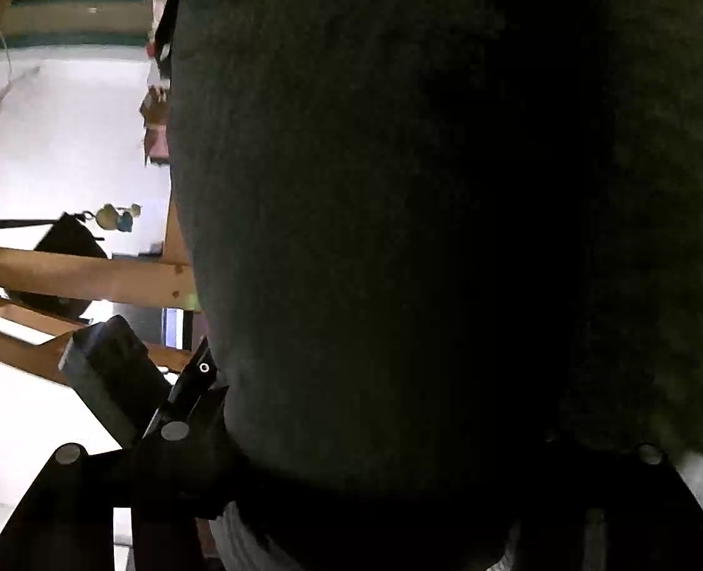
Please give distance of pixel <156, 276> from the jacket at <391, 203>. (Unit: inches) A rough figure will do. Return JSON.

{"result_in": 32}

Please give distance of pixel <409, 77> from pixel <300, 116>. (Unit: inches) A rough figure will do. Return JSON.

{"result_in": 1}

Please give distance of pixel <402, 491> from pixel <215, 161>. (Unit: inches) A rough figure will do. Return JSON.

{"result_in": 3}

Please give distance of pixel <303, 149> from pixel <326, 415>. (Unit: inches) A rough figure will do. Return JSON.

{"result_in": 2}

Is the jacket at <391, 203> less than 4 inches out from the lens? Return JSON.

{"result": true}

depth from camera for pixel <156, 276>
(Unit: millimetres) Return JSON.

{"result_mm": 769}

